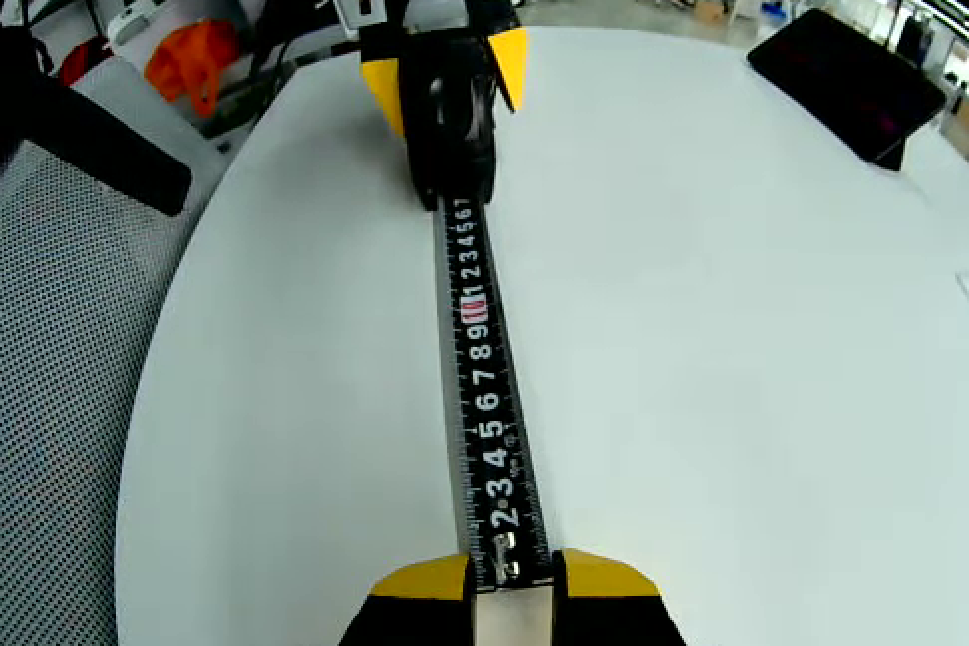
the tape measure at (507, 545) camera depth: 11.5 centimeters
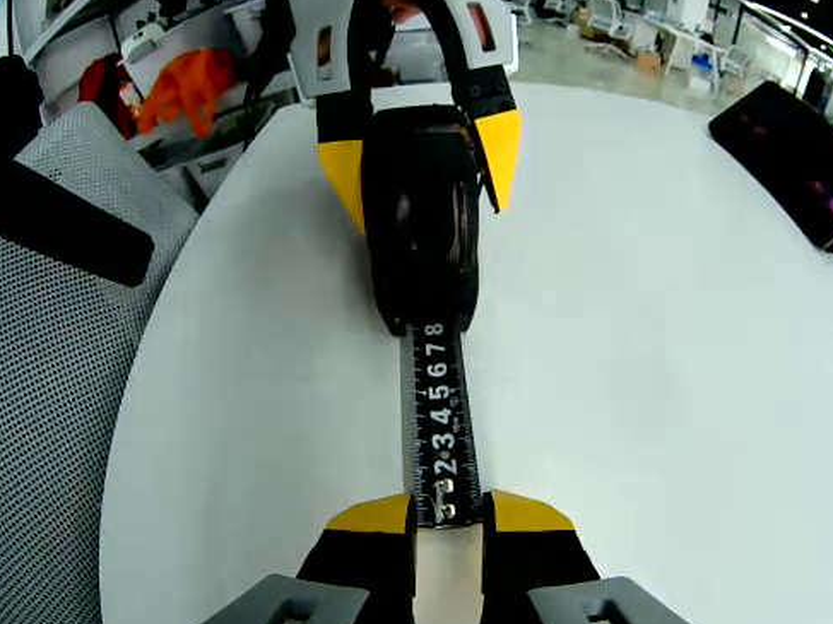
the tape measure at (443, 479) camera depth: 11.5 centimeters
